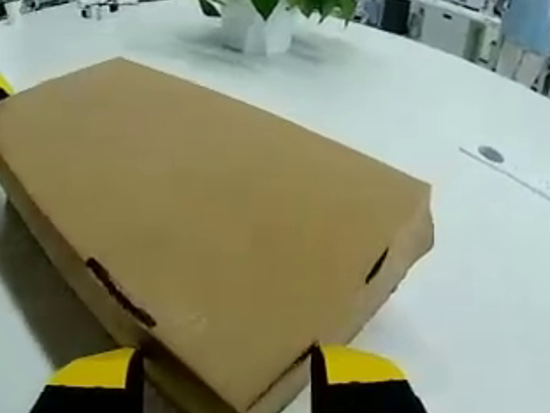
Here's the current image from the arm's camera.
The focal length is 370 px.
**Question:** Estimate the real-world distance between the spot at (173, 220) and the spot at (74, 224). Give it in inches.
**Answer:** 1.6 in.

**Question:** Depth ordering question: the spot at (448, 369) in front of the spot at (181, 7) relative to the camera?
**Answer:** Yes.

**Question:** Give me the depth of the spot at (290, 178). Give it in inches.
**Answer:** 6.8 in.

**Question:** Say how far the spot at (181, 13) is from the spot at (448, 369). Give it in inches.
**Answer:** 42.3 in.

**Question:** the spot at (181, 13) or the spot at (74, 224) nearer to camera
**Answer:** The spot at (74, 224).

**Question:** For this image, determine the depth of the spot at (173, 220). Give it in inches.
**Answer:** 5.6 in.

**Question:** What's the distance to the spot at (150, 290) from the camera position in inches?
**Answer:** 4.5 in.

